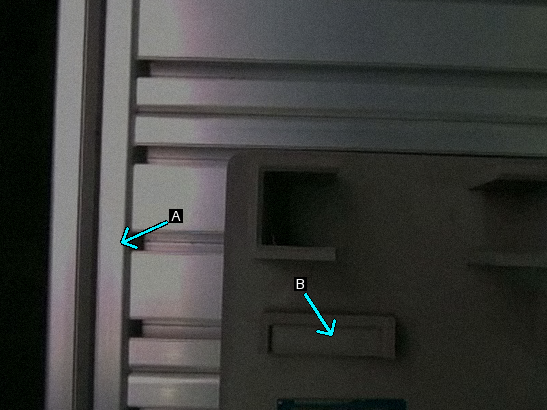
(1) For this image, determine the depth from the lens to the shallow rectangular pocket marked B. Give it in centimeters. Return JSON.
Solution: {"answer_cm": 22.6}
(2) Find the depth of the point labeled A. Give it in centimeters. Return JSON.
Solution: {"answer_cm": 25.0}
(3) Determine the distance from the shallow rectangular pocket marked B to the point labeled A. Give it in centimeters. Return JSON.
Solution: {"answer_cm": 10.4}
